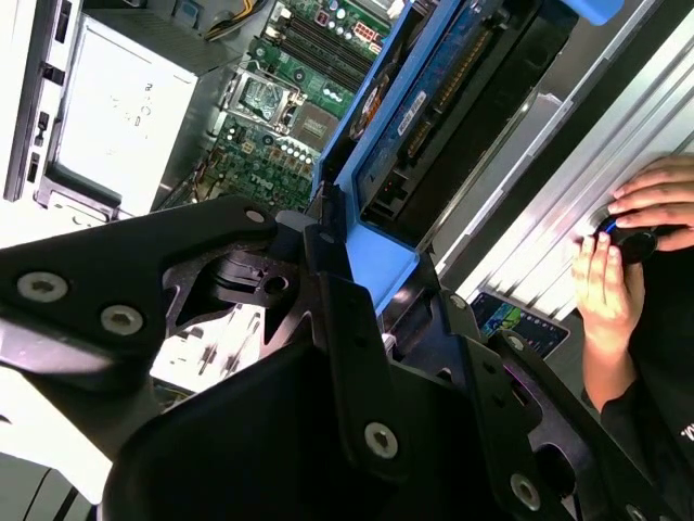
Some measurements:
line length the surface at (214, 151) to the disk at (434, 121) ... 39cm
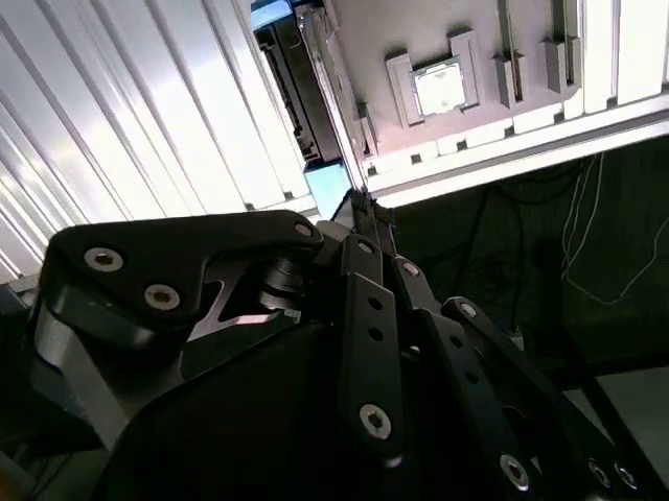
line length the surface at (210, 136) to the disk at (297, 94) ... 19cm
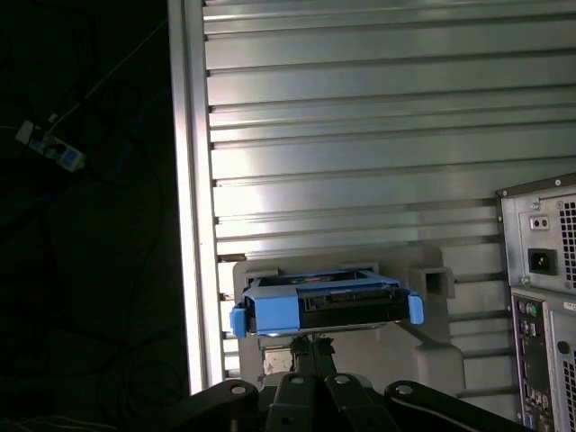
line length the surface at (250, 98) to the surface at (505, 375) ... 40cm
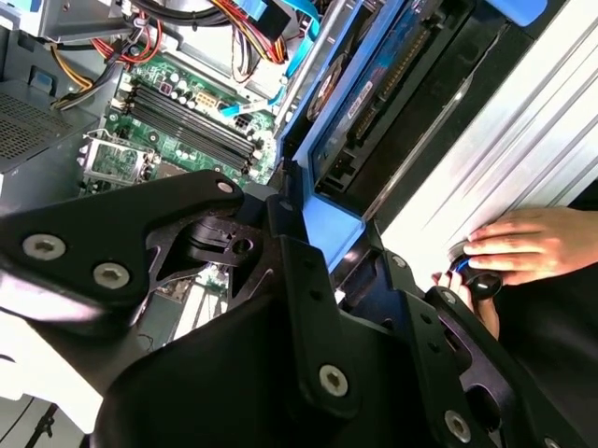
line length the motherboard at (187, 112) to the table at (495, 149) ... 34cm
